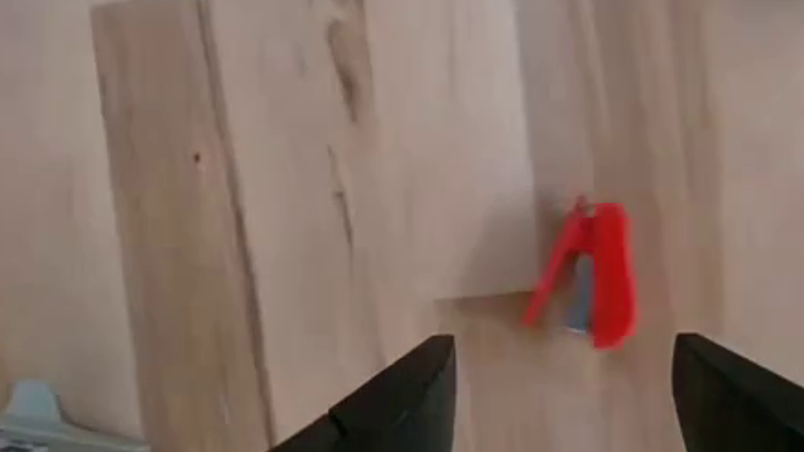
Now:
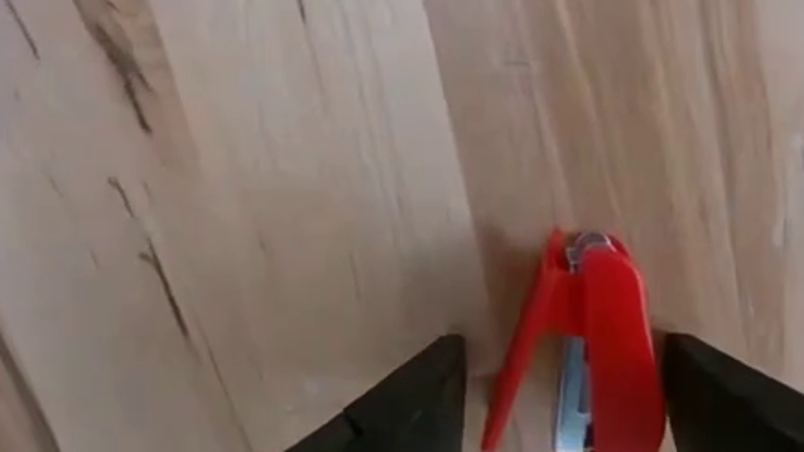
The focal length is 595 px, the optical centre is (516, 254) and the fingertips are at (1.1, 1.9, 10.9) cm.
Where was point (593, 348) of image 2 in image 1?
[597, 269]
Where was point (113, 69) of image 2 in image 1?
[343, 87]
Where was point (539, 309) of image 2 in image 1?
[565, 245]
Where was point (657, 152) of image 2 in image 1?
[646, 160]
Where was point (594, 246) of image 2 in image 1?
[604, 212]
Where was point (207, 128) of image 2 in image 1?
[388, 123]
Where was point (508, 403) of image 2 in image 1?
[540, 290]
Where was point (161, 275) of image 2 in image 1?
[343, 205]
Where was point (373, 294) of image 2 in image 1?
[467, 226]
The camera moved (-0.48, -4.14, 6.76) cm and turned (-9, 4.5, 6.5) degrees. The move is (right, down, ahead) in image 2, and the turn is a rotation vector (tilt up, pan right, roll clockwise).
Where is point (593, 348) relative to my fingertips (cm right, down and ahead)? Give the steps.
Same point in image 1: (597, 269)
Lens distortion: small
Corrected for the turn = (597, 269) rotated by (9, -4.5, -6.5) degrees = (546, 169)
Disparity in y = 169 - 348 = -179 px
Pixels from centre = 169 - 254 = -85 px
Depth = (focal length * move down - pixels from centre * move ahead) / disparity = (595 * (-4.14) - (-85) * 6.76) / (-179) = (-2463.3 - (-574.6)) / (-179) = -1888.7 / (-179) = 10.6 cm
Right of the camera = (x - centre x) * depth / focal length = (593 - 516) * 10.6 / 595 = 1.4 cm
Down from the camera = (y - centre y) * depth / focal length = (348 - 254) * 10.6 / 595 = 1.7 cm
From the fingertips = (right, down, depth) - fingertips = (1.4, 1.7, 10.6) - (1.1, 1.9, 10.9) = (0.3, -0.2, -0.3) cm
If I closed now, would that point be between the fingertips? yes
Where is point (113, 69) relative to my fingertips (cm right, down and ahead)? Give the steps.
Same point in image 1: (343, 87)
Lens distortion: small
Corrected for the turn = (343, 87) rotated by (9, -4.5, -6.5) degrees = (254, 0)
Disparity in x = 254 - 113 = 141 px
Pixels from centre = 254 - 516 = -262 px
Depth = (focal length * move right - pixels from centre * move ahead) / disparity = (595 * (-0.48) - (-262) * 6.76) / 141 = (-285.6 - (-1771.12)) / 141 = 1485.52 / 141 = 10.5 cm
Right of the camera = (x - centre x) * depth / focal length = (113 - 516) * 10.5 / 595 = -7.1 cm
Down from the camera = (y - centre y) * depth / focal length = (69 - 254) * 10.5 / 595 = -3.3 cm
From the fingertips = (right, down, depth) - fingertips = (-7.1, -3.3, 10.5) - (1.1, 1.9, 10.9) = (-8.2, -5.2, -0.4) cm
If I closed now, would that point be between the fingertips? no
